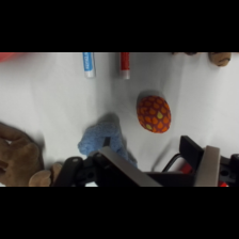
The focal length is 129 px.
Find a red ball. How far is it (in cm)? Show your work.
Pixel: (154, 113)
Opposite edges: (153, 95), (153, 132)
Apparent size = 132 - 95 = 37 px
Real size ≈ 6.6 cm
Distance = focal length · real size / apparent size = 129 · 6.6 / 37 = 23.0 cm
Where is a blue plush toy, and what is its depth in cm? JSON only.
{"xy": [100, 132], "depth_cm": 23.5}
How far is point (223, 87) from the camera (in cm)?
25.4
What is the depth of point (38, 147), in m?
0.287
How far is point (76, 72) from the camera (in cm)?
23.6
